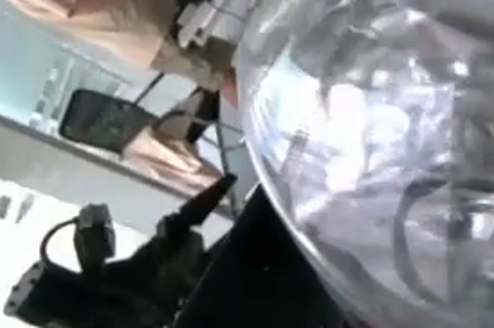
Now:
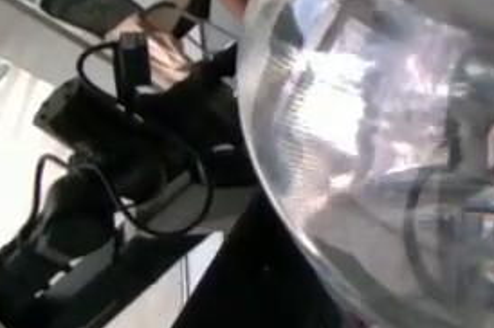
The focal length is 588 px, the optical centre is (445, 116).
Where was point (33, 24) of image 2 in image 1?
[53, 151]
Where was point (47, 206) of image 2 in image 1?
out of view
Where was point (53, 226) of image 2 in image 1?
out of view
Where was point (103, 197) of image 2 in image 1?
out of view
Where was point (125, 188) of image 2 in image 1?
out of view
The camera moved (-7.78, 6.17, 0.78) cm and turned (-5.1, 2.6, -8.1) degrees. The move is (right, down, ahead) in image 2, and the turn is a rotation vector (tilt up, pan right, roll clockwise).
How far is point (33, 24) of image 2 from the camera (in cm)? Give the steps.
In image 1: (53, 151)
Lens distortion: too large to triangulate
Depth by eye ≈ 213.1 cm
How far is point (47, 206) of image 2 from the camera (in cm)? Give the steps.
In image 1: out of view, so can't triangulate
Depth by eye ≈ 51.3 cm
